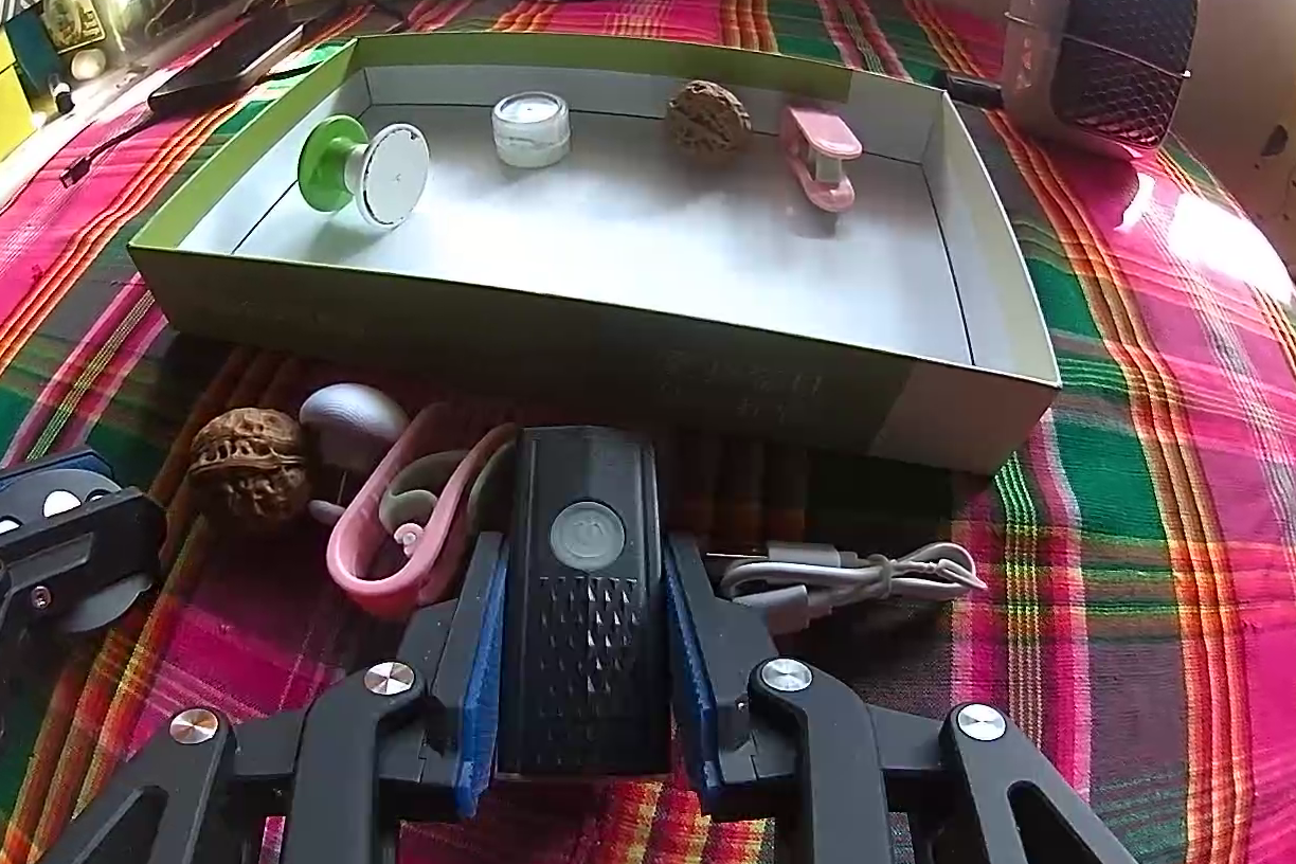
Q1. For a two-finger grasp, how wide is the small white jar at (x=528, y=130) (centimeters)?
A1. 2.7 cm

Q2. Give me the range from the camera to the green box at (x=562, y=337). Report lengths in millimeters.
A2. 136 mm

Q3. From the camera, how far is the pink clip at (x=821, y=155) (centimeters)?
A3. 18.7 cm

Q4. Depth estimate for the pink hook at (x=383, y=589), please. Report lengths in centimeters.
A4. 11.1 cm

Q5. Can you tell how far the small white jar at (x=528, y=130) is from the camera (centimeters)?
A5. 21.0 cm

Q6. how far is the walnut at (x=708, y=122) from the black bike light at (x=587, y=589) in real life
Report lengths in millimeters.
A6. 162 mm

